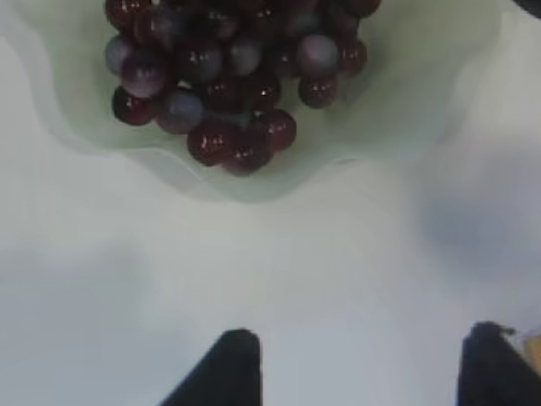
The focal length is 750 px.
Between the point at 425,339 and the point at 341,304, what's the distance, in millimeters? 42
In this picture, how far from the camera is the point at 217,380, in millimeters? 100
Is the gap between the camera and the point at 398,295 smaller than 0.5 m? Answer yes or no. Yes
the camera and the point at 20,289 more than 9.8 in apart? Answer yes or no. Yes
